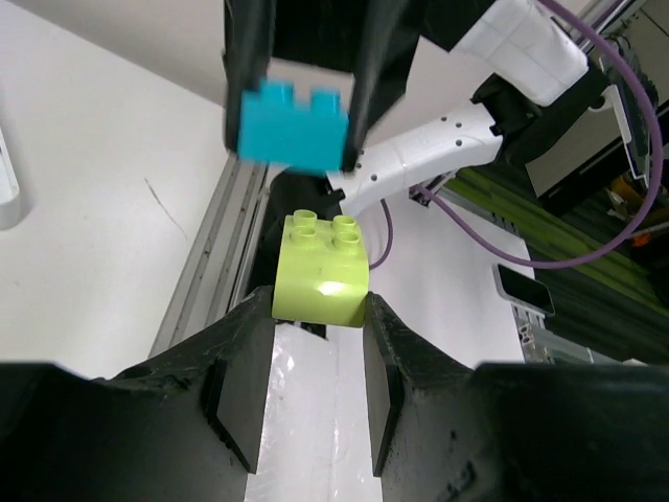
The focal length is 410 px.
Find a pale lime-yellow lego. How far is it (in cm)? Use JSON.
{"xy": [321, 288], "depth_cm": 13.7}
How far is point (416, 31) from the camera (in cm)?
17.0
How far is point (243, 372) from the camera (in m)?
0.098
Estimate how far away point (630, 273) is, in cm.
346.8
